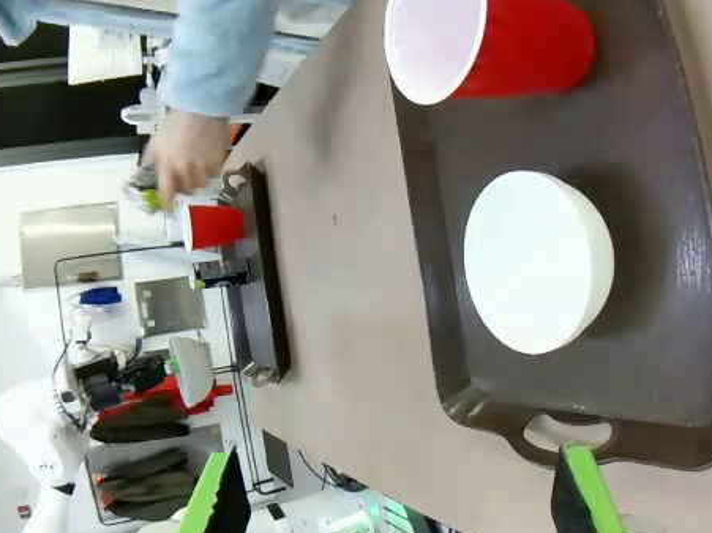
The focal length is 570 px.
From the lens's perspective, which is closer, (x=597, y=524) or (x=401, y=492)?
(x=597, y=524)

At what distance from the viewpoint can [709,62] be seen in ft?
0.842

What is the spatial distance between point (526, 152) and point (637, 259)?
12.0cm

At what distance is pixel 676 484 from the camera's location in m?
0.301

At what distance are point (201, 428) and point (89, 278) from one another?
58.74 inches

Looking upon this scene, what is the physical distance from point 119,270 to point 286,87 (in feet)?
12.413

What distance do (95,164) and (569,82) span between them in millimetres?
4513

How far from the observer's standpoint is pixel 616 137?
326 millimetres

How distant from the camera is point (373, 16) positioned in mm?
579

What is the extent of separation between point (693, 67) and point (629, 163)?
74mm

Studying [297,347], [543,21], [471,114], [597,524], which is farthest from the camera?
[297,347]

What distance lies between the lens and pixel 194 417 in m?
4.417

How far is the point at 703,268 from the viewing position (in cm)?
28.0

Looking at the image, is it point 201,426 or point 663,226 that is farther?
point 201,426

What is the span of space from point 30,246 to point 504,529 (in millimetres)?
4352

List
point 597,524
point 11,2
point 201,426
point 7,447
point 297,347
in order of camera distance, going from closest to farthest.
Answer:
point 597,524
point 11,2
point 297,347
point 7,447
point 201,426

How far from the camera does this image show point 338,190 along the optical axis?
70.2cm

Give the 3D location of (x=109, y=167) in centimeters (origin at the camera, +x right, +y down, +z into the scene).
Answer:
(-196.5, -80.1, 425.2)

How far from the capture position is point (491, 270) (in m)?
0.365

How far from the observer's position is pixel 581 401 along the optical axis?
0.375 metres

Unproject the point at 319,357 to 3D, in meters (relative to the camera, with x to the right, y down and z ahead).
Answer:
(-0.054, 0.132, 0.827)

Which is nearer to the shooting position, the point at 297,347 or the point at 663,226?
the point at 663,226

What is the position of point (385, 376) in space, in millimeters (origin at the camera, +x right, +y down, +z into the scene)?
(34, 124, 641)
